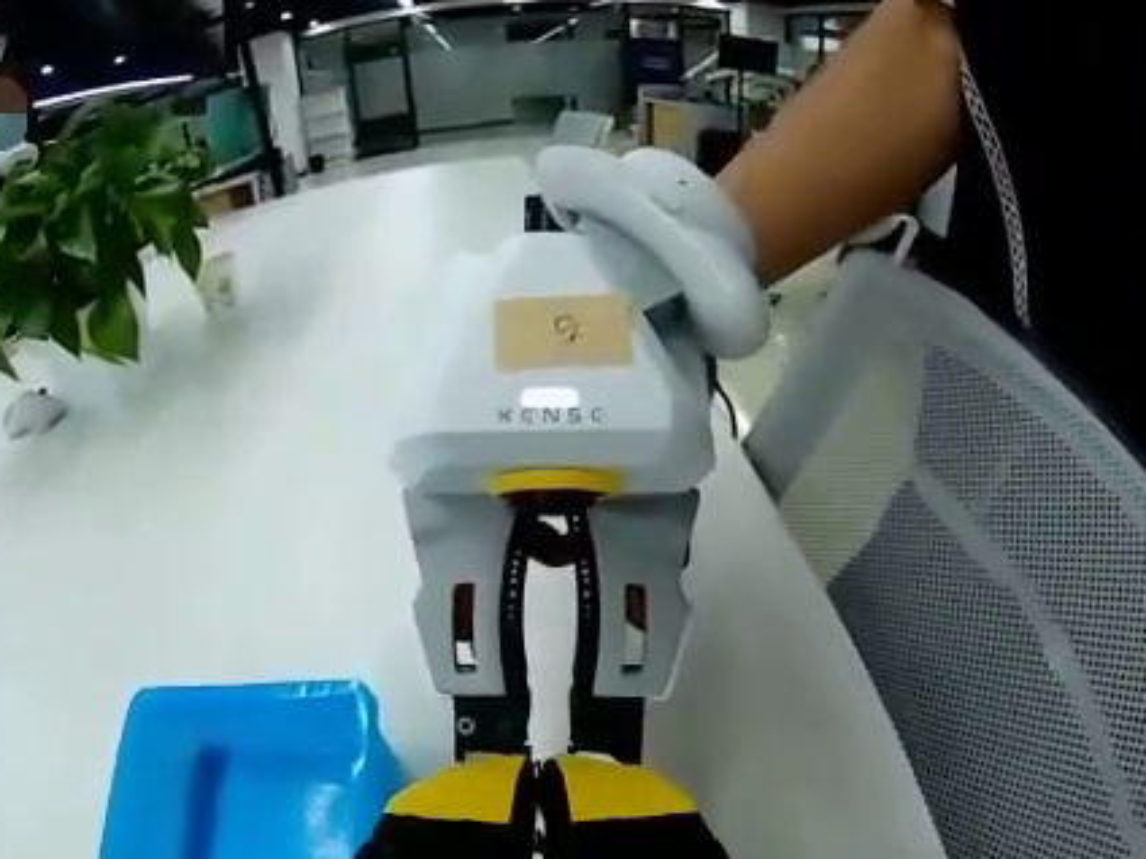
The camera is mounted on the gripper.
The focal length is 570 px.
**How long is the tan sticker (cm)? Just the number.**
2.5

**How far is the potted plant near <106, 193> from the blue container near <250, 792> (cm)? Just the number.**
52.6

